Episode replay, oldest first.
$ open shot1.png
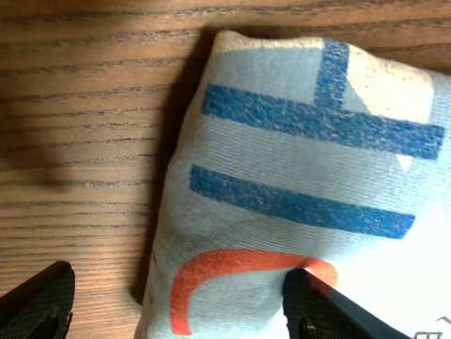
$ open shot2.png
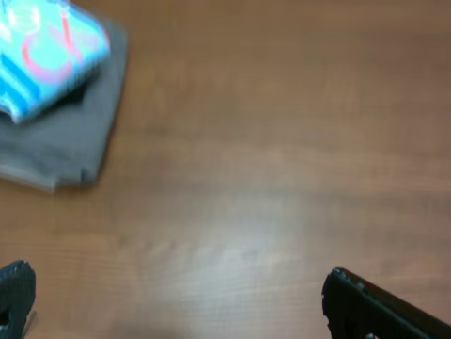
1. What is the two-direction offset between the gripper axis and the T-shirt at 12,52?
Left: 19.7cm, then up: 4.0cm.
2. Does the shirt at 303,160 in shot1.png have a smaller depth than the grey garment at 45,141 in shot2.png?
Yes.
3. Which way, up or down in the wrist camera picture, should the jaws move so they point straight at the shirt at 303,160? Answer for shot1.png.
Up.
